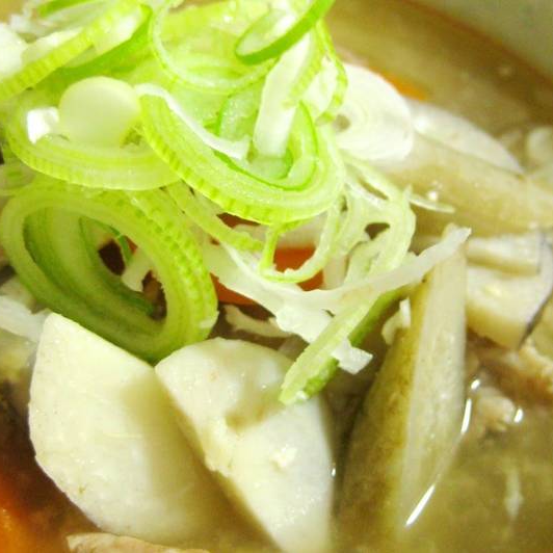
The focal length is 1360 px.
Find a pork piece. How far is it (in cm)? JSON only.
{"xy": [534, 374], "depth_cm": 18.2}
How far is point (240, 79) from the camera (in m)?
0.17
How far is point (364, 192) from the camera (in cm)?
17.3
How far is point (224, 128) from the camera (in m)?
0.16
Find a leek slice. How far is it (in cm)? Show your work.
Pixel: (80, 277)
Edge pixels: (7, 206), (213, 322)
Span in the image = √((213 − 7)² + (322 − 206)²) = 236 px
Physical span ≈ 2.9 cm
Distance from the camera = focal length × physical span ÷ span in the image = 1360 × 2.9 ÷ 236 = 16.7 cm
